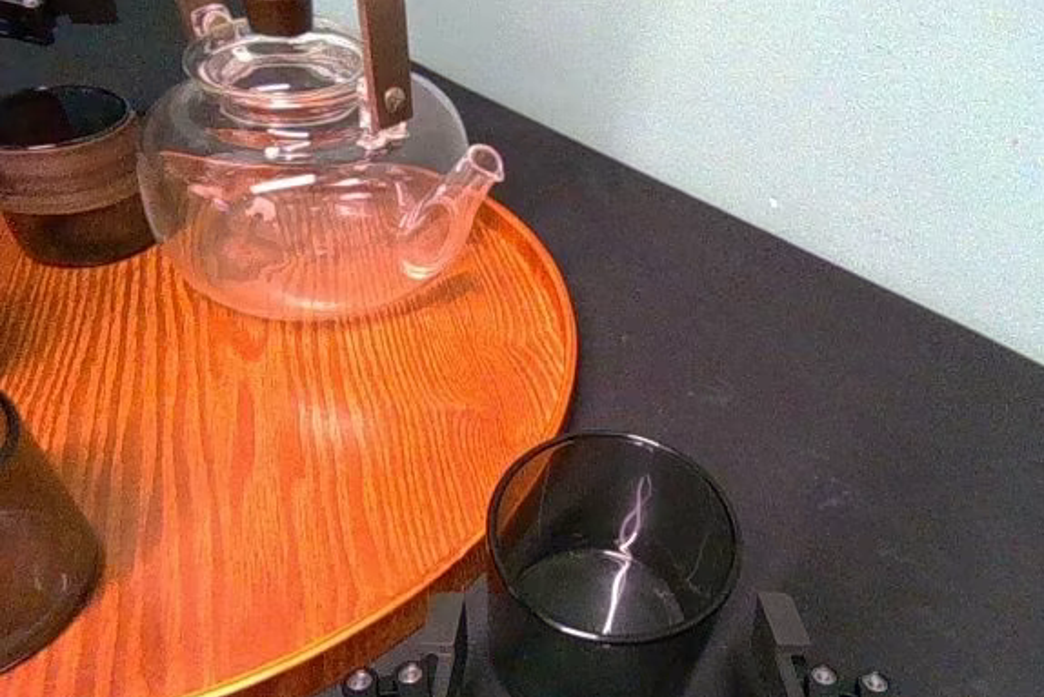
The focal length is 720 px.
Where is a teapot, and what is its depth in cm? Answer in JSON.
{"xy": [313, 181], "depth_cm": 27.5}
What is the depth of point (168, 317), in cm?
31.5
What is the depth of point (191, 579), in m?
0.22
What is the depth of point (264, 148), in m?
0.27
